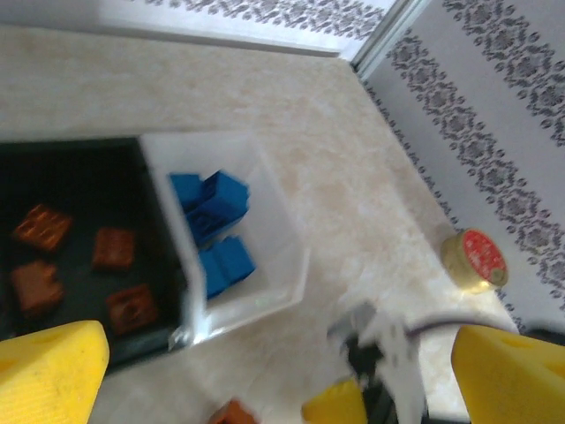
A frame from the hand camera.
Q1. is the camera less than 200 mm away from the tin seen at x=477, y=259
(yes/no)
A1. no

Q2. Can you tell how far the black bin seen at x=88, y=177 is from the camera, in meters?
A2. roughly 0.308 m

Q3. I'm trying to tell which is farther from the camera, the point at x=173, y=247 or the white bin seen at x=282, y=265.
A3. the white bin seen at x=282, y=265

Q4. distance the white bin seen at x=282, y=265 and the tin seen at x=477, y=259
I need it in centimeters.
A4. roughly 33.2 cm

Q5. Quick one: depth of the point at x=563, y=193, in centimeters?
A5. roughly 52.3 cm

